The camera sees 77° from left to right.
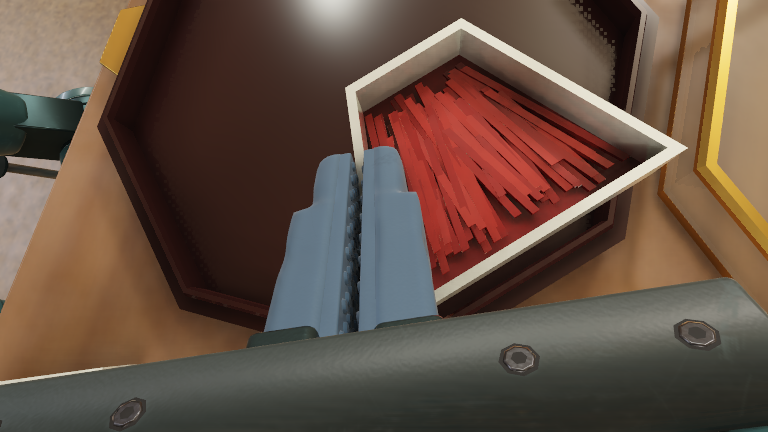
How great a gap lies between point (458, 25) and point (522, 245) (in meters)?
0.07

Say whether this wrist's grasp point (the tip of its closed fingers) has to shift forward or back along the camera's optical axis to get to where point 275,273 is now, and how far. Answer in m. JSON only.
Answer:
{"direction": "forward", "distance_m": 0.097}

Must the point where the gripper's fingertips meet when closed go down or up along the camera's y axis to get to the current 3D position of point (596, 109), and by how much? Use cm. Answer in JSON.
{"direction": "up", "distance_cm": 2.0}

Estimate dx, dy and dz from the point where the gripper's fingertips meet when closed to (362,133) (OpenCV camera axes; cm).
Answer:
(-0.1, -1.5, 0.3)

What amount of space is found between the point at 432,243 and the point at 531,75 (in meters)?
0.06

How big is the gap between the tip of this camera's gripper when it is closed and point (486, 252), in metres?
0.04

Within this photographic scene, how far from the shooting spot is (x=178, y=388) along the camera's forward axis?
2.55 inches

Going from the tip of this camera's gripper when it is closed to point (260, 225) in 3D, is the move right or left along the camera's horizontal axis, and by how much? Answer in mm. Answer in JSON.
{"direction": "left", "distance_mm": 59}

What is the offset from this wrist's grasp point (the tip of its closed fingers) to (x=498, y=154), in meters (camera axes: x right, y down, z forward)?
(0.044, -0.008, 0.006)

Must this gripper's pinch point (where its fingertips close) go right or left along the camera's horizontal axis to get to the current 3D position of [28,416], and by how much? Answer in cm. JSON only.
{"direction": "left", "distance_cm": 4.2}

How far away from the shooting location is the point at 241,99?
276 millimetres

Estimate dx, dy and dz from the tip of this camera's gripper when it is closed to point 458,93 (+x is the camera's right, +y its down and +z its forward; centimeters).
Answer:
(3.1, -3.0, 1.1)

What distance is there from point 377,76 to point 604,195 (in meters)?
0.08

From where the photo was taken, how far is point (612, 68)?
9.96 inches

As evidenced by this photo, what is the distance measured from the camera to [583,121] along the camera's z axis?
0.16 metres

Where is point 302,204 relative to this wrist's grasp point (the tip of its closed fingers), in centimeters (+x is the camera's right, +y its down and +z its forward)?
(-3.7, 0.6, 10.4)

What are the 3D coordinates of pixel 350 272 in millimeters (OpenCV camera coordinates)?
(-7, 12, 106)

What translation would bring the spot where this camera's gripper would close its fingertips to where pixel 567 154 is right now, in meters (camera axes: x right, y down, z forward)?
(0.065, -0.008, 0.003)

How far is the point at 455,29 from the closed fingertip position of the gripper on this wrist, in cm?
5.6

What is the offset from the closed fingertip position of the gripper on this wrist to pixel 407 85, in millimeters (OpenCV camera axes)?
(14, -34, 18)
